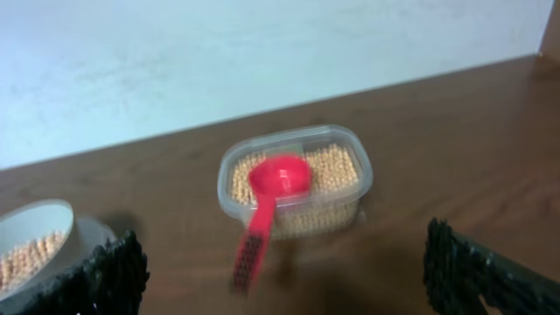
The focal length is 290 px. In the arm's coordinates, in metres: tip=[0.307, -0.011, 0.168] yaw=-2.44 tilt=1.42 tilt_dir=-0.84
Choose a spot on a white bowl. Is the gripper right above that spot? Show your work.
White bowl: pixel (41, 218)
Where the gripper would land: below the image
Error right in the image: about -0.281 m
Error up in the image: about 0.157 m
Image right, in the arm's axes = (cos(yaw), sin(yaw)) = (cos(-2.44), sin(-2.44)) = (-0.764, -0.645)
Image up, in the arm's axes = (-sin(yaw), cos(yaw)) = (0.645, -0.764)
Move = error right * image right + error up * image up = -0.281 * (-0.764, -0.645) + 0.157 * (0.645, -0.764) = (0.316, 0.061) m
New position = tip + move = (0.307, -0.011) + (0.316, 0.061) = (0.623, 0.050) m
Length of the move = sqrt(0.316^2 + 0.061^2) = 0.322 m
Lined up (within 0.02 m)? 0.322 >= 0.02, so no
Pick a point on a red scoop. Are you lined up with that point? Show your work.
Red scoop: pixel (281, 176)
Where the gripper would land: below the image
Error right in the image: about -0.017 m
Error up in the image: about 0.189 m
Image right, in the arm's axes = (cos(yaw), sin(yaw)) = (cos(-2.44), sin(-2.44)) = (-0.764, -0.645)
Image up, in the arm's axes = (-sin(yaw), cos(yaw)) = (0.645, -0.764)
Move = error right * image right + error up * image up = -0.017 * (-0.764, -0.645) + 0.189 * (0.645, -0.764) = (0.135, -0.133) m
New position = tip + move = (0.307, -0.011) + (0.135, -0.133) = (0.442, -0.144) m
Length of the move = sqrt(0.135^2 + (-0.133)^2) = 0.190 m
Lined up (within 0.02 m)? 0.190 >= 0.02, so no
